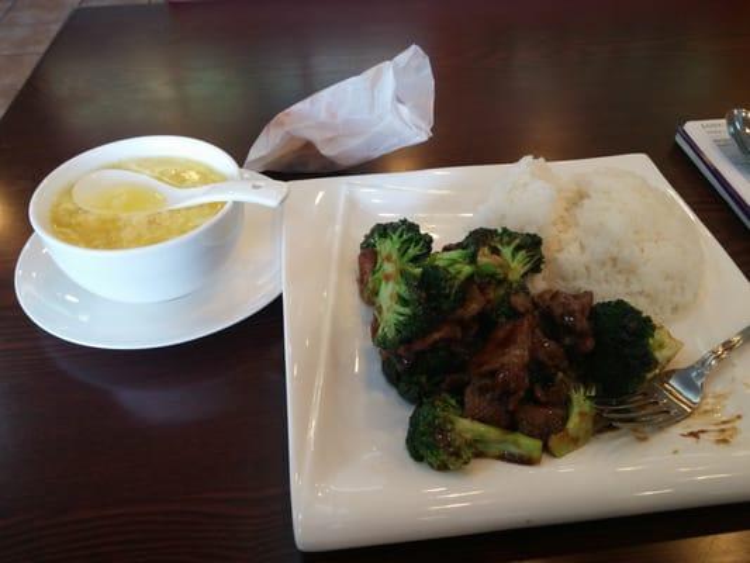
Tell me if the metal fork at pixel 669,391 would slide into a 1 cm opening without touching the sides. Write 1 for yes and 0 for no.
0
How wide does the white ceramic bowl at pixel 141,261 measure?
approximately 11.3 cm
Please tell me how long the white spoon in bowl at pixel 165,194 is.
approximately 12.3 cm
